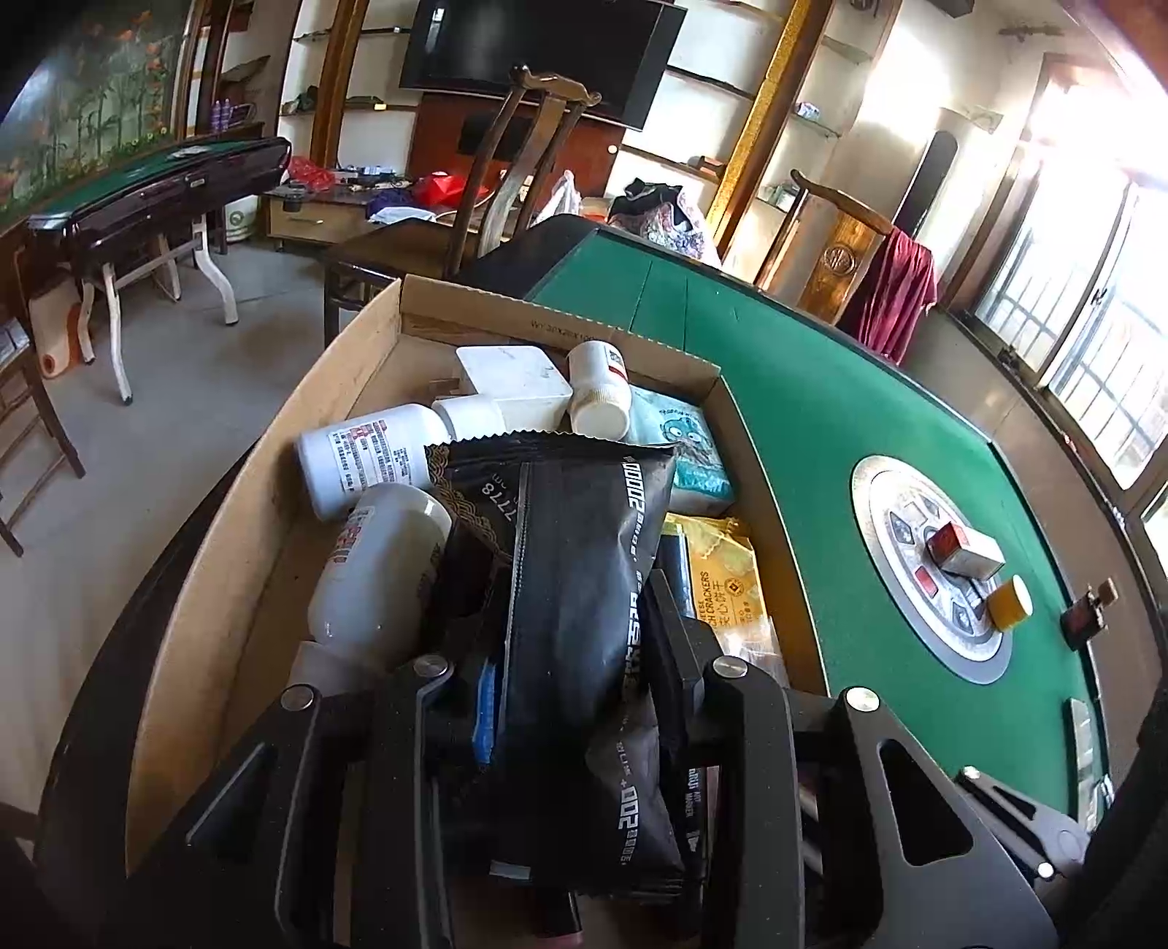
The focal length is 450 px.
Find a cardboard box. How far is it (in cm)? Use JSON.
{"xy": [240, 555], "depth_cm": 11.4}
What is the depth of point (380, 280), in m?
0.912
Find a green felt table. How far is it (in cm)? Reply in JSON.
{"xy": [839, 409], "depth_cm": 39.5}
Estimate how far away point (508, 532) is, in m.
0.110
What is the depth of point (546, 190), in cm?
180.8
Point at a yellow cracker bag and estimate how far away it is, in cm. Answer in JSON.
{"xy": [720, 569], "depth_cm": 16.6}
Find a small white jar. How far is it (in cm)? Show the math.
Location: (598, 390)
Edge pixels: (572, 389), (630, 391)
Size in pixels = √((630 - 572)² + (391 - 389)²) = 58 px
Real size ≈ 2.9 cm
Depth = focal length × real size / size in pixels = 450 × 2.9 / 58 = 22.5 cm
